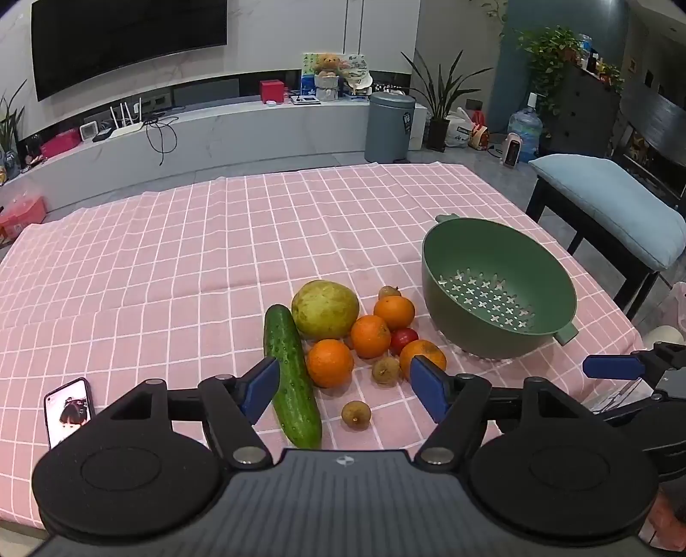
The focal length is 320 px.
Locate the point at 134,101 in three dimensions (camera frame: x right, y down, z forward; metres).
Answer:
(-1.231, -1.080, 1.336)

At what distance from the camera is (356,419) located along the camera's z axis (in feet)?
0.88

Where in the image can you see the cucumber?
[292, 377]

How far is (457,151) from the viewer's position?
2089 mm

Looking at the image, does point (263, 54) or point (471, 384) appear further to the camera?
point (263, 54)

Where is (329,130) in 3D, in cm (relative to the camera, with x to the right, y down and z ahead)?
(-8.9, -90.1, 169.3)

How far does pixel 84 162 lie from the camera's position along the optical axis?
124.5 centimetres

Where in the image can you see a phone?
[69, 411]

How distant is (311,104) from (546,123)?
2.00 metres

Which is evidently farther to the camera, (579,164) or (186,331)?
(579,164)

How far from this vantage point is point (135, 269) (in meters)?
0.41

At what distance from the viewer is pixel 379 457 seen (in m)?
0.06

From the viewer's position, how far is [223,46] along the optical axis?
134.9 cm

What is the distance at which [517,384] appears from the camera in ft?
1.02

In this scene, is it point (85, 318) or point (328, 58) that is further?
point (328, 58)

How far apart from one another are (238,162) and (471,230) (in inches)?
62.94

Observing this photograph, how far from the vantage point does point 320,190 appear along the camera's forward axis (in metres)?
0.60

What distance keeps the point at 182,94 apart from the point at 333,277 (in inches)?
71.21

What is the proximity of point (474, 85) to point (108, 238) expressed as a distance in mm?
2555
